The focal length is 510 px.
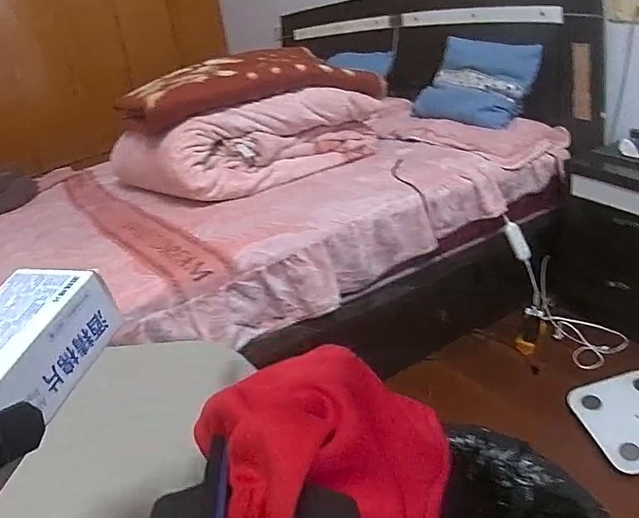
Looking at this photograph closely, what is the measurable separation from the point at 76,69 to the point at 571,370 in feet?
10.583

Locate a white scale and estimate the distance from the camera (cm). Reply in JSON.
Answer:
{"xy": [636, 421], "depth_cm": 95.5}

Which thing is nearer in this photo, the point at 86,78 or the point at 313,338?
the point at 313,338

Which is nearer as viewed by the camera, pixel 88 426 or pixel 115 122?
pixel 88 426

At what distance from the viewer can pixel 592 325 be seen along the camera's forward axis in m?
1.336

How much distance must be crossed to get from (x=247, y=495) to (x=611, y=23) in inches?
69.14

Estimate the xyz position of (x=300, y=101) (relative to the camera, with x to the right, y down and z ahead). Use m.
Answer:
(-0.043, -0.429, 1.327)

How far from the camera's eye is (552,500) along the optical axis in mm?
297

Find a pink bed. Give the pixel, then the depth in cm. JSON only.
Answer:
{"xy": [252, 235], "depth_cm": 104.9}

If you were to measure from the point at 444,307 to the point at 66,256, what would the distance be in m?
0.947

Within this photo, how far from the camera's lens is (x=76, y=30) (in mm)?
2834

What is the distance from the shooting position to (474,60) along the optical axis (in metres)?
1.648

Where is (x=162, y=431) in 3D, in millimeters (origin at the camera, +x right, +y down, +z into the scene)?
(-145, 161, 436)

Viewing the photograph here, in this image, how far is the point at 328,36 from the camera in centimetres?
245.1

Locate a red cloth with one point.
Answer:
(326, 474)

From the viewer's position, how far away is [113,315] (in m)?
0.193

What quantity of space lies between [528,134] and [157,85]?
112.1cm

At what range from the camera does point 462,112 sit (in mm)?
1575

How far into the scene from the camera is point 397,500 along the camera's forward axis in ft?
0.401

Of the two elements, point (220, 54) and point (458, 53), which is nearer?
point (458, 53)
